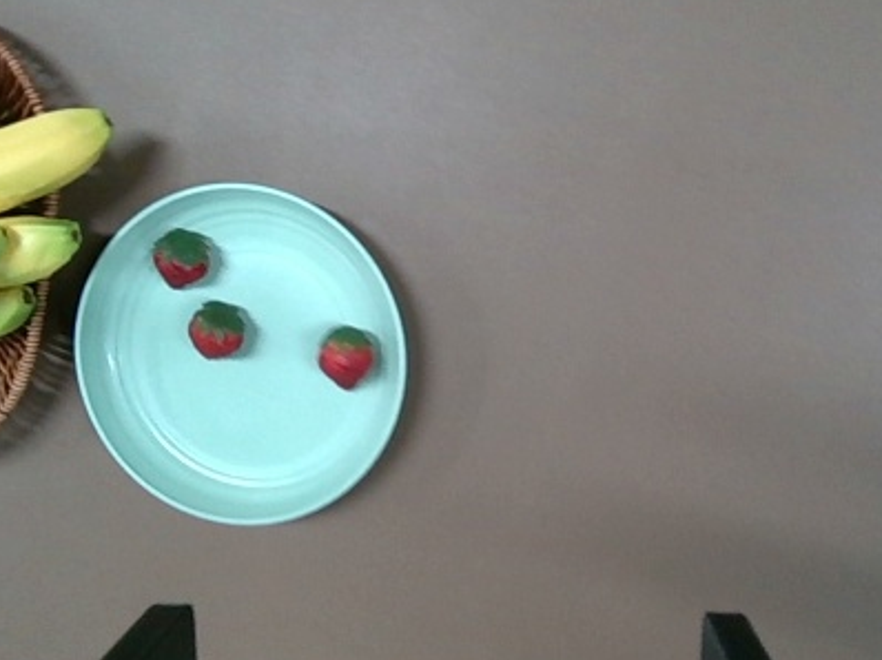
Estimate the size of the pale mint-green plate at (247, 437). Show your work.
Physical size ≈ 19.8 cm
Opposite edges: (241, 184), (241, 523)
Apparent size = 523 - 184 = 339 px
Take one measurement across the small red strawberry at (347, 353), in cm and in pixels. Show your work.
Physical size ≈ 3.2 cm
Opposite edges: (329, 377), (365, 332)
Apparent size = sqrt((365 - 329)^2 + (377 - 332)^2) = 58 px
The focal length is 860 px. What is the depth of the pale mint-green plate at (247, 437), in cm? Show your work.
Depth = focal length * physical size / apparent size = 860 * 19.8 / 339 = 50.2 cm
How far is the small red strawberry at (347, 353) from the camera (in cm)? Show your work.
Depth = focal length * physical size / apparent size = 860 * 3.2 / 58 = 47.4 cm
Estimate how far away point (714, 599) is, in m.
0.507
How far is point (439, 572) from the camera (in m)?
0.523
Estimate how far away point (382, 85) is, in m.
0.492
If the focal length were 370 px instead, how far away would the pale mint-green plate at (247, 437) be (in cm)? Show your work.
Depth = focal length * physical size / apparent size = 370 * 19.8 / 339 = 21.6 cm
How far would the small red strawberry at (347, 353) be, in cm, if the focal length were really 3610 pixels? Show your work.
Depth = focal length * physical size / apparent size = 3610 * 3.2 / 58 = 199.2 cm
